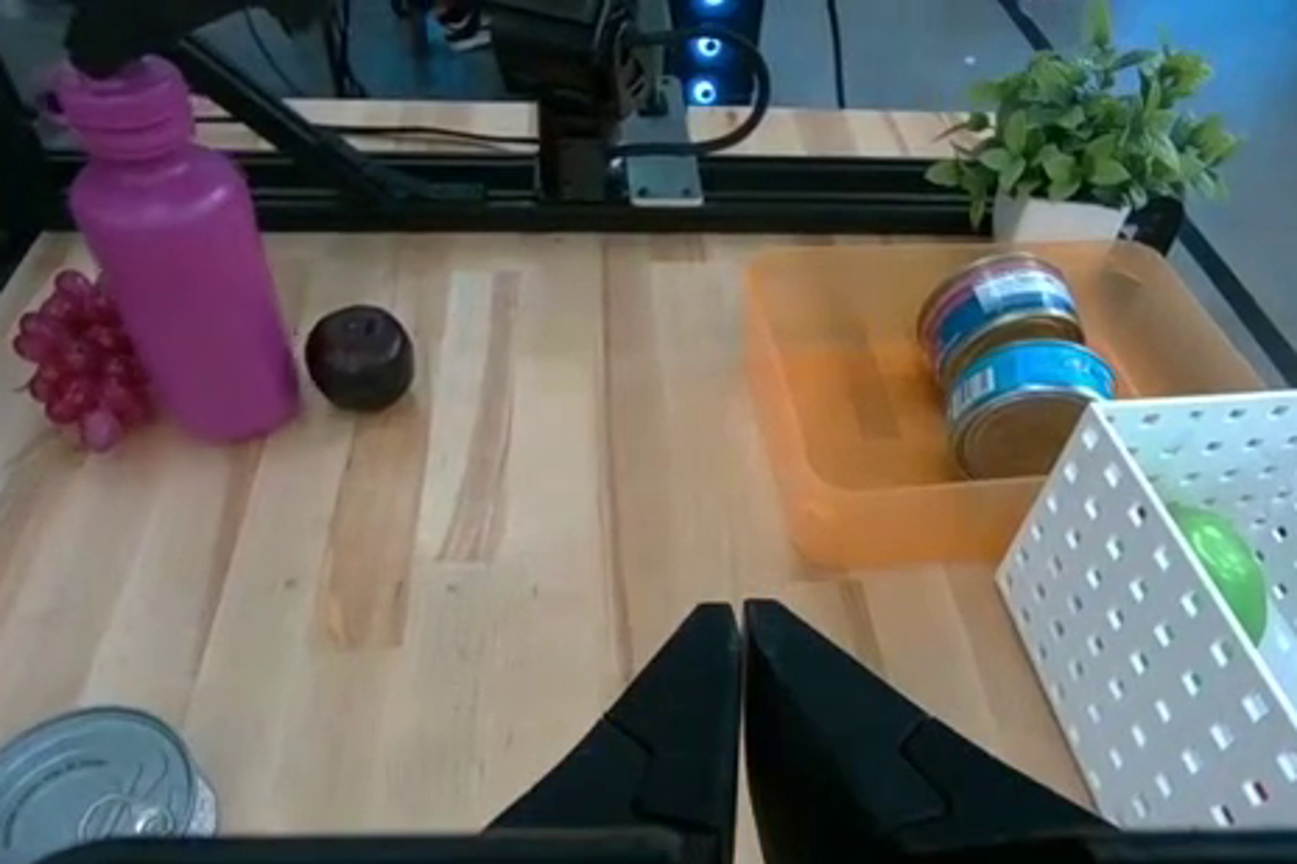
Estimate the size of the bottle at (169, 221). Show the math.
True span ≈ 18.2 cm
Edges: (104, 78), (265, 432)
Span in pixels = √((265 − 104)² + (432 − 78)²) = 389 px
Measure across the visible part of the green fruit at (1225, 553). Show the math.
True span ≈ 5.3 cm
Edges: (1196, 507), (1266, 618)
Span in pixels = √((1266 − 1196)² + (618 − 507)²) = 131 px
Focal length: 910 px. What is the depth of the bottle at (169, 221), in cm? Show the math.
Distance = focal length × true span ÷ span in pixels = 910 × 18.2 ÷ 389 = 42.6 cm
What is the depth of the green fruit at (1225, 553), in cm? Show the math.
Distance = focal length × true span ÷ span in pixels = 910 × 5.3 ÷ 131 = 36.8 cm
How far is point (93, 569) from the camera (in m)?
0.429
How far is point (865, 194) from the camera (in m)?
0.672
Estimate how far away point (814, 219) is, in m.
0.637
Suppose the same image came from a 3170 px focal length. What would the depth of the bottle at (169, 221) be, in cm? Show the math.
Distance = focal length × true span ÷ span in pixels = 3170 × 18.2 ÷ 389 = 148.3 cm
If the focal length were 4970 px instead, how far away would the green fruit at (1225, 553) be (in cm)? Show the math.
Distance = focal length × true span ÷ span in pixels = 4970 × 5.3 ÷ 131 = 201.1 cm
